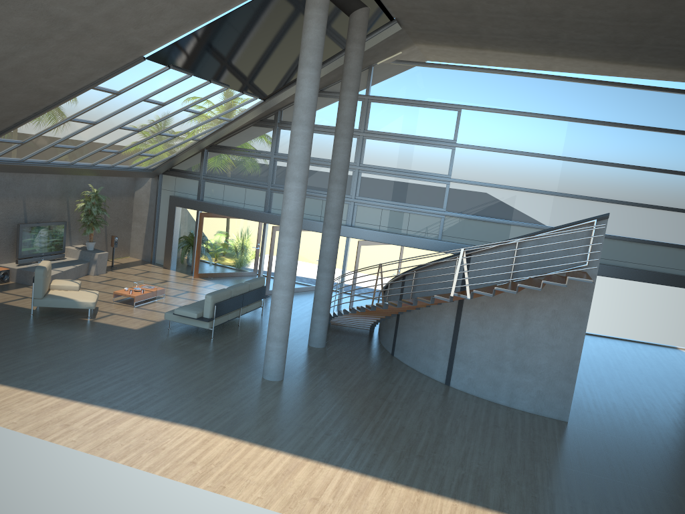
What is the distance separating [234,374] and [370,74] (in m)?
8.98

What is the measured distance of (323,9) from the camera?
9.46 metres

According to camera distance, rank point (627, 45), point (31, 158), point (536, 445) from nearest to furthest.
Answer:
1. point (536, 445)
2. point (627, 45)
3. point (31, 158)

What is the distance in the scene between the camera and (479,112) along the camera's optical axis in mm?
15061

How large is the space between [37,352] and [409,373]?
678 centimetres

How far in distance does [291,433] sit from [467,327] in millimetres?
4121

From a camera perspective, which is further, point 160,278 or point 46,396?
point 160,278

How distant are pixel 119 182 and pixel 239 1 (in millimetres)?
10437

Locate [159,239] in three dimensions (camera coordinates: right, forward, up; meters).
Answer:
(-5.85, 18.96, 0.55)

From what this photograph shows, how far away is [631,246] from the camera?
15.0 metres

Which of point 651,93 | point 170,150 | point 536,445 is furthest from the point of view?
point 170,150

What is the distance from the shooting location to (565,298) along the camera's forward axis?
10.0 m

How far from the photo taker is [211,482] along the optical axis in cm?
692

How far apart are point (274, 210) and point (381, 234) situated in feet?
10.8

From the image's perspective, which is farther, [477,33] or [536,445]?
[477,33]

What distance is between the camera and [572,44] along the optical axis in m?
13.1

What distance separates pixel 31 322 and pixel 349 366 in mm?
6338

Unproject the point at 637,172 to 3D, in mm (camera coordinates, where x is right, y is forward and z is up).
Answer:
(7308, 14713, 2099)

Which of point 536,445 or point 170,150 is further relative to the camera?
point 170,150

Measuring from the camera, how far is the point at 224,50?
11.2 m

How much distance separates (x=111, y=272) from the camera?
668 inches

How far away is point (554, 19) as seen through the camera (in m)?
11.4

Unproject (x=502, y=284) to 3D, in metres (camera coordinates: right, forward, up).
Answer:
(2.81, 10.39, -0.47)
